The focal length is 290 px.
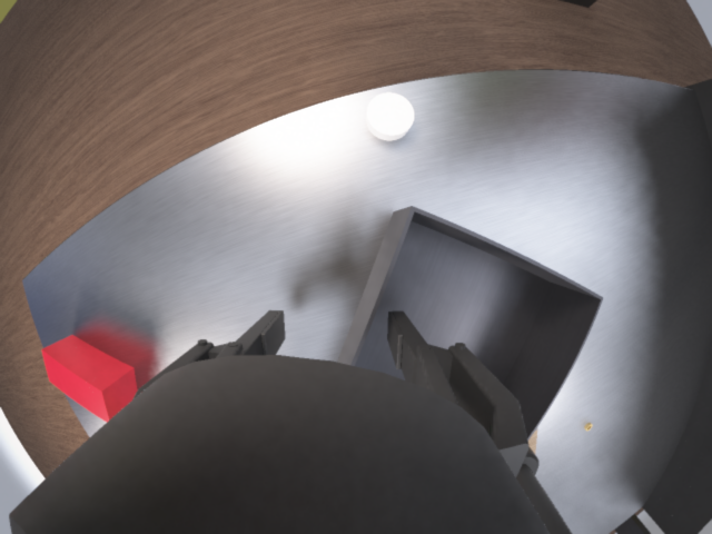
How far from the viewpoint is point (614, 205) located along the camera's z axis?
18.9cm

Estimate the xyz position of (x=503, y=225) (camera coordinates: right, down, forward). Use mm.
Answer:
(110, -31, 193)

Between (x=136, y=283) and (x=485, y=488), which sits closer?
(x=485, y=488)

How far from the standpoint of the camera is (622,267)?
0.198 metres

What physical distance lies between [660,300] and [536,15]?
4.082ft

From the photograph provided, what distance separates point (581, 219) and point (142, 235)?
1.229ft

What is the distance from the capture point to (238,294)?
19.9 cm

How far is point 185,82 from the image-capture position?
0.730m

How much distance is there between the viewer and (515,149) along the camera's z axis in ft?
0.602

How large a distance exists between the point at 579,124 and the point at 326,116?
0.731 feet

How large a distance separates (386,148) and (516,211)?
109 millimetres

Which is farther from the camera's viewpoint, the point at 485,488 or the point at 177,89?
the point at 177,89

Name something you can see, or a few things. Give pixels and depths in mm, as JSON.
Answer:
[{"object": "cap", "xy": [389, 116], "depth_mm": 168}, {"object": "bin", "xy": [474, 307], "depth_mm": 197}, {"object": "block", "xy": [90, 376], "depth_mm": 168}]

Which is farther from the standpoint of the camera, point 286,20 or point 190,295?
point 286,20

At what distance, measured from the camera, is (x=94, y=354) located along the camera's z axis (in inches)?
7.81

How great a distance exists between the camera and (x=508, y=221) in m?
0.192

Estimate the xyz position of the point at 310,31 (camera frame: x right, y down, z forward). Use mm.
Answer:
(-149, -780, 712)

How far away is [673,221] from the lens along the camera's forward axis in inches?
7.49
